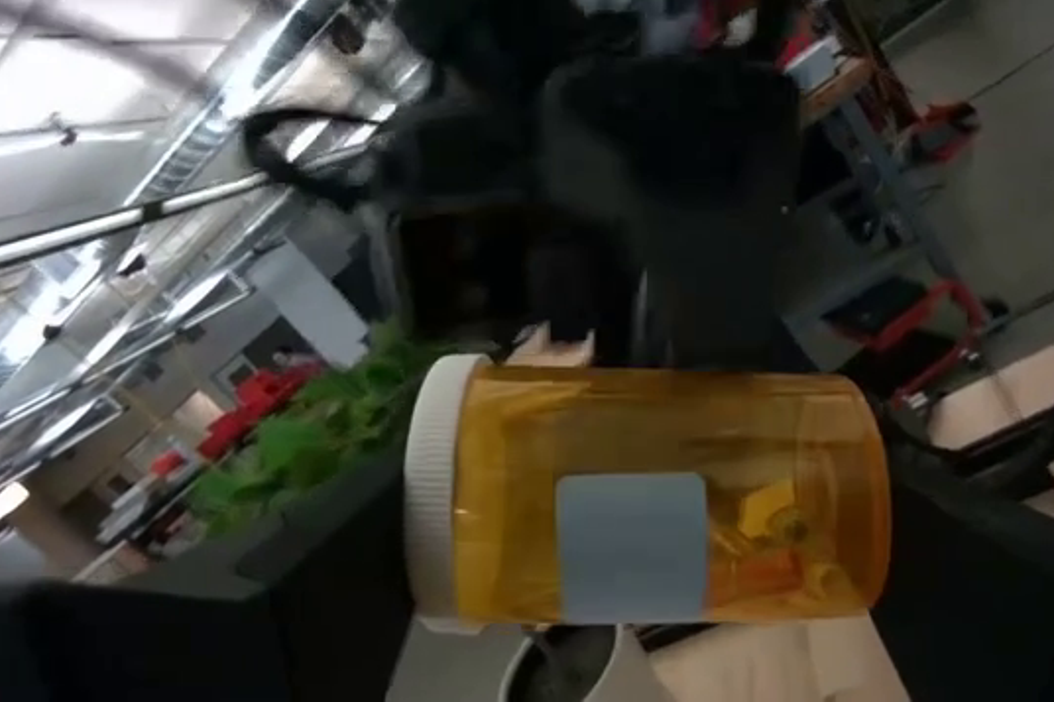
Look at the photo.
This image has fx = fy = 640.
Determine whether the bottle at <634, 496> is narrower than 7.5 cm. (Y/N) Y
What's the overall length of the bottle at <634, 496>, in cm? 6.7 cm
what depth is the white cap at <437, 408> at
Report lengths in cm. 9.2 cm
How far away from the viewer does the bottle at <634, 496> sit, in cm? 8.8 cm
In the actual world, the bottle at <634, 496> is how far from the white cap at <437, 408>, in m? 0.031 m
